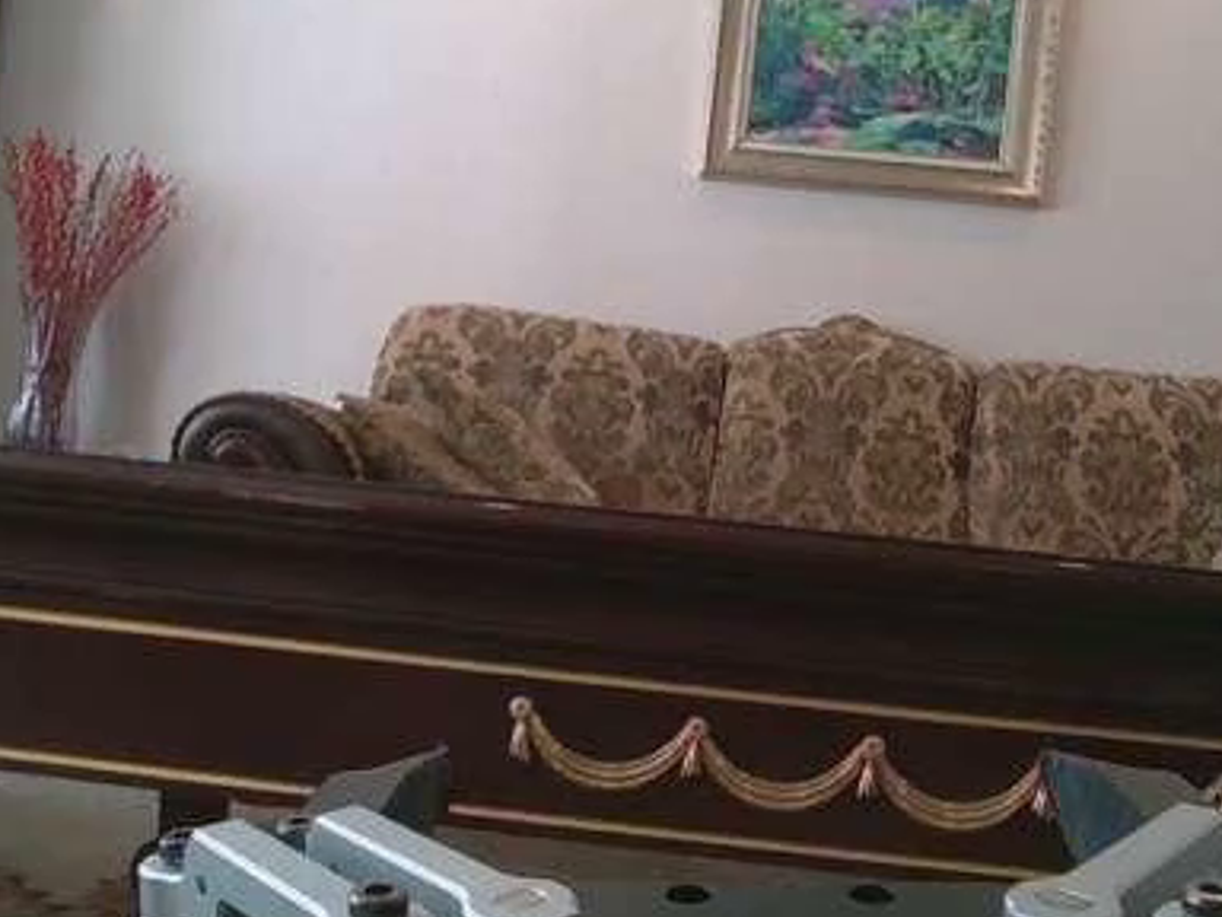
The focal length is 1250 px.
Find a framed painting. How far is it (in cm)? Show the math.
Position in the image: (883, 42)
Endpoints: (720, 39), (1056, 70)
Span in the image = √((1056 - 720)² + (70 - 39)²) = 337 px
Actual span ≈ 77.9 cm
Depth = focal length × actual span / span in the image = 1250 × 77.9 / 337 = 288.9 cm
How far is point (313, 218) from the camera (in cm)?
296.4
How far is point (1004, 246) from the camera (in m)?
2.856
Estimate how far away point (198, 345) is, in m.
2.964
